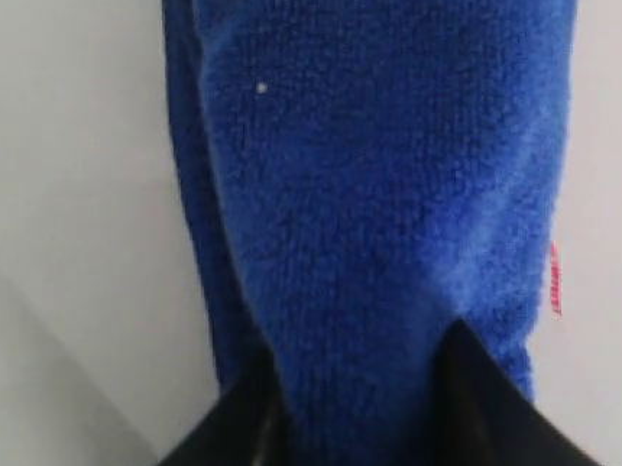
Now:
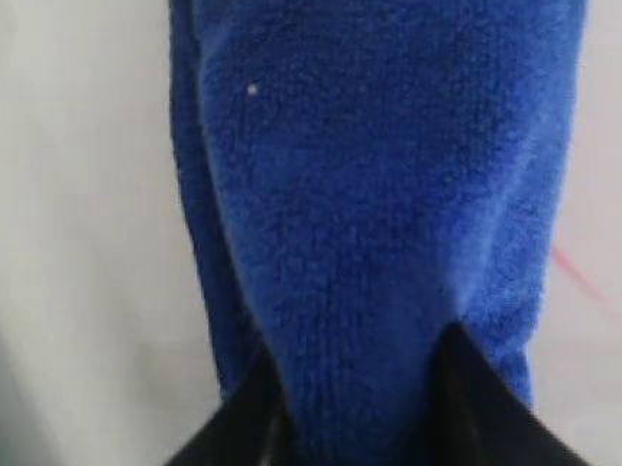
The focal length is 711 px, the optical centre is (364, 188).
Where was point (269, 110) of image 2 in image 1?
moved
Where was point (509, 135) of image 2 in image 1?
moved
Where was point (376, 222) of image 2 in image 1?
moved
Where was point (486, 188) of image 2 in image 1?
moved
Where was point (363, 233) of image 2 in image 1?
moved
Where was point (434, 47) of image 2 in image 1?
moved
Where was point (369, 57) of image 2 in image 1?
moved
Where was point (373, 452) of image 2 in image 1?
on the gripper
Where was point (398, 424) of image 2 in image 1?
on the gripper
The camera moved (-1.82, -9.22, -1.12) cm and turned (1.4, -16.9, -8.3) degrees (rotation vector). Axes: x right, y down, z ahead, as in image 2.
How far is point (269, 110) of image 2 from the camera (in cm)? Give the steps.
Match in image 1: it moved, so can't triangulate
Depth by eye ≈ 9.5 cm
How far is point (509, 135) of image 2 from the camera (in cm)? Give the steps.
Match in image 1: it moved, so can't triangulate
Depth by eye ≈ 10.1 cm
